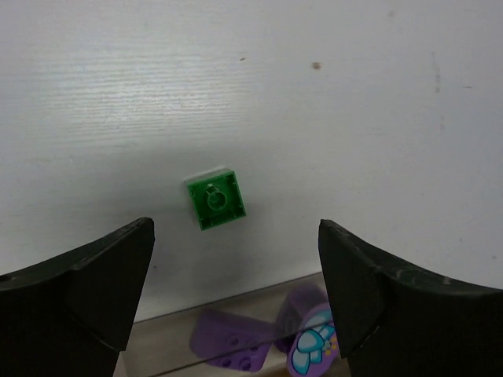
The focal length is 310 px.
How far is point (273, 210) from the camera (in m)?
0.237
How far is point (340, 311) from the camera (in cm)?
11.3
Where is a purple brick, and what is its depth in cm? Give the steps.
Position in the image: (234, 342)
Edge pixels: (192, 332), (268, 350)
Apparent size = √((268 − 192)² + (350 − 332)²) = 78 px
True size ≈ 5.8 cm
Depth = focal length × true size ÷ apparent size = 310 × 5.8 ÷ 78 = 23.1 cm
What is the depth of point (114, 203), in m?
0.207
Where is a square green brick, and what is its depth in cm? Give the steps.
Position in the image: (214, 192)
Edge pixels: (208, 174), (224, 222)
Apparent size = √((224 − 208)² + (222 − 174)²) = 51 px
True size ≈ 3.4 cm
Depth = focal length × true size ÷ apparent size = 310 × 3.4 ÷ 51 = 20.7 cm
